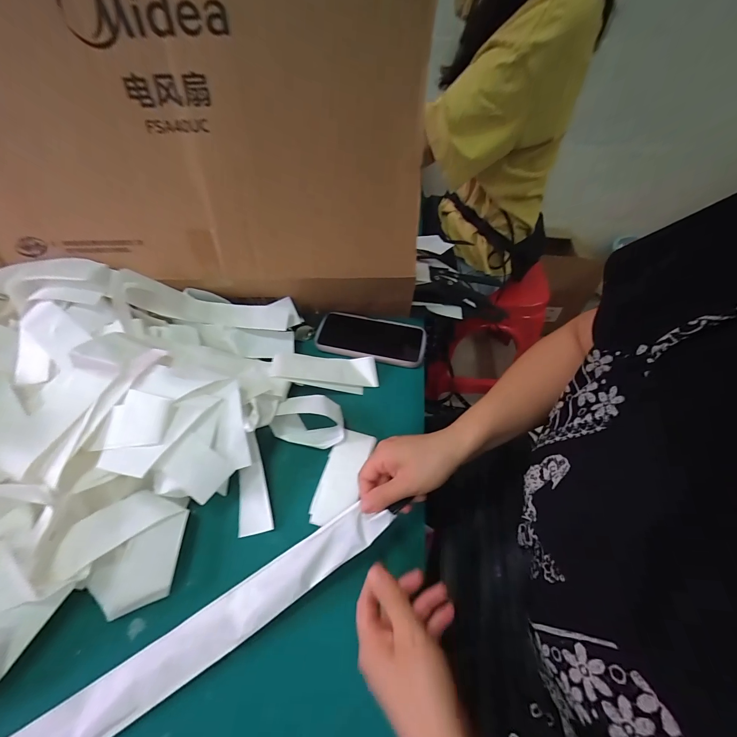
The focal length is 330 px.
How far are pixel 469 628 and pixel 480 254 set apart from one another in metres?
0.79

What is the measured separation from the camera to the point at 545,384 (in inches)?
13.70

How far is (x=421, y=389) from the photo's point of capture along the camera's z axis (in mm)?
484

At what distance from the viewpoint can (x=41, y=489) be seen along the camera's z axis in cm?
31.3

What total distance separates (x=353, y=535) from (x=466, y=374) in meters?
1.26

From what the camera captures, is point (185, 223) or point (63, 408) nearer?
point (63, 408)

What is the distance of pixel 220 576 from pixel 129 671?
95 millimetres

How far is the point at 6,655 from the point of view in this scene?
0.919ft

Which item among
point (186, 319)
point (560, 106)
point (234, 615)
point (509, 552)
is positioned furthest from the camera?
point (560, 106)

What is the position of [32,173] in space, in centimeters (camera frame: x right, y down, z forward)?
(-41.5, -24.1, 40.3)

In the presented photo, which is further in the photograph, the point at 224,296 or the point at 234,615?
the point at 224,296

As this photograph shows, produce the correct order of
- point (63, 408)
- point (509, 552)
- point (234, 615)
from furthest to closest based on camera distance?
1. point (509, 552)
2. point (63, 408)
3. point (234, 615)

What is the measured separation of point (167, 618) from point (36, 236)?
1.662 ft

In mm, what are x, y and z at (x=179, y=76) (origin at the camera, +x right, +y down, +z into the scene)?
(-206, -319, 355)

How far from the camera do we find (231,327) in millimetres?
473

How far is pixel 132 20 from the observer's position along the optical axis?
1.100 ft

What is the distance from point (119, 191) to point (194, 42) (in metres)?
0.20

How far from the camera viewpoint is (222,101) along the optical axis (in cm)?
36.1

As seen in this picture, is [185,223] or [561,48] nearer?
[185,223]

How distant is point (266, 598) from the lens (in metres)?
0.30

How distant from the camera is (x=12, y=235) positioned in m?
0.44

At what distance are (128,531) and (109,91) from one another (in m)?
0.48

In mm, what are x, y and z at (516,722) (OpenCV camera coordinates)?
(145, 348, 320)
